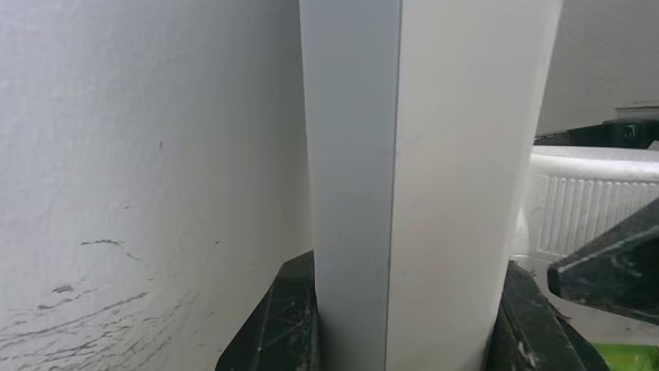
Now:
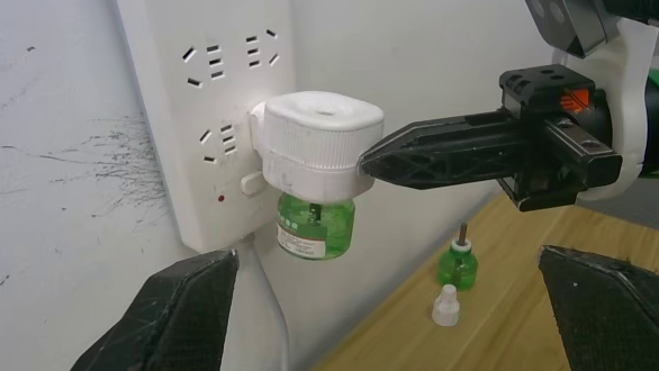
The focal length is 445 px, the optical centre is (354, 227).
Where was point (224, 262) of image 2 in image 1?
on the gripper
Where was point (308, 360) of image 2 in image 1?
out of view
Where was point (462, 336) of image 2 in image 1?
out of view
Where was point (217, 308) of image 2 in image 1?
on the gripper
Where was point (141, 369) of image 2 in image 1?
on the gripper
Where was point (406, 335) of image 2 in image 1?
out of view
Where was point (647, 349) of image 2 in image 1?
on the gripper
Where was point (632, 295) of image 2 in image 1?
on the gripper
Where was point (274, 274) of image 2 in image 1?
out of view
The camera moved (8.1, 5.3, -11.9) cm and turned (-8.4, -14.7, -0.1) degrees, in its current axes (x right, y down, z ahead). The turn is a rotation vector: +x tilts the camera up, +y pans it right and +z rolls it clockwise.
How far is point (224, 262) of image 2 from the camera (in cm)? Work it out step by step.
Same point in image 1: it moves with the camera, so can't triangulate
Depth ≈ 9.2 cm
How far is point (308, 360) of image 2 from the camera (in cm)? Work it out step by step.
Same point in image 1: out of view, so can't triangulate
Depth ≈ 37.8 cm
